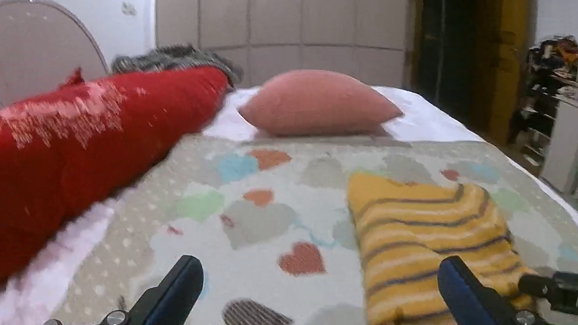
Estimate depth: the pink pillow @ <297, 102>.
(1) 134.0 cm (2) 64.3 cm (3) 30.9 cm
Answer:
2
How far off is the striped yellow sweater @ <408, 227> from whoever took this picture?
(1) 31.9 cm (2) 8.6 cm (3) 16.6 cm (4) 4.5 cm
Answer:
1
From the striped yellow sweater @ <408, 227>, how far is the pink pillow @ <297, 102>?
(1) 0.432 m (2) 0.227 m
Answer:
1
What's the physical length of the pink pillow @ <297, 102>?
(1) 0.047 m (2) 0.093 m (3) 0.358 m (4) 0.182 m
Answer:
3
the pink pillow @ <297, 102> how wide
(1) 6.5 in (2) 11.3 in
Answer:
1
